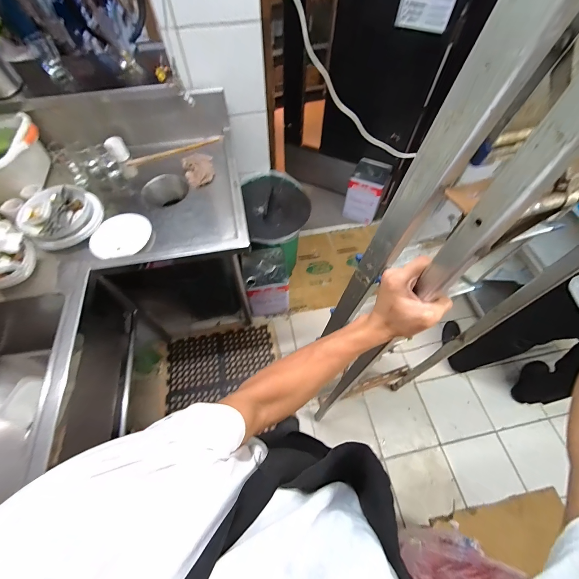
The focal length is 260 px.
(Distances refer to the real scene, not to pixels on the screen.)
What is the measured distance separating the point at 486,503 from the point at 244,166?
6.420 ft

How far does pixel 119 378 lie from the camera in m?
1.051

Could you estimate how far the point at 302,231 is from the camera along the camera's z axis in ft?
6.657

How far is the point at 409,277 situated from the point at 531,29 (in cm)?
21.9

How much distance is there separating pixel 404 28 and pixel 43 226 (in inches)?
69.64

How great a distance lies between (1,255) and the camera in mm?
762

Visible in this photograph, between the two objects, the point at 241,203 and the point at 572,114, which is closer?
the point at 572,114

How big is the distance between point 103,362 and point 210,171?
860 millimetres

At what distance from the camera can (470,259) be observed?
0.260m

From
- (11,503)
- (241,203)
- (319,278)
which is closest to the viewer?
(11,503)

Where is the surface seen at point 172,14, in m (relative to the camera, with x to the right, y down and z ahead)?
(-0.390, -0.916, 0.877)

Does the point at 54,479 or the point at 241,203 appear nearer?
the point at 54,479

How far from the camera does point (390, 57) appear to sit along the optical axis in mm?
1370

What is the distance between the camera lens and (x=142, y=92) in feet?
3.298

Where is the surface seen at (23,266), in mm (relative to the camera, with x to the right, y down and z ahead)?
(-762, -65, 753)

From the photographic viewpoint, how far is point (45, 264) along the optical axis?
2.858 feet

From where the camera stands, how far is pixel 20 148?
89.0 centimetres

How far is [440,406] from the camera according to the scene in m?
1.354

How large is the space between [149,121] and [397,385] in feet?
5.457

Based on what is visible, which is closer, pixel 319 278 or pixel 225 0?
pixel 225 0

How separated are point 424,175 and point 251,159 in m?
1.346

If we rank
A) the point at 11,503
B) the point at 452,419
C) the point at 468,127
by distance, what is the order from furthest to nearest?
the point at 452,419 → the point at 468,127 → the point at 11,503

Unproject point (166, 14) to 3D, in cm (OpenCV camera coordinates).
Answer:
(-38.9, -87.2, 83.5)
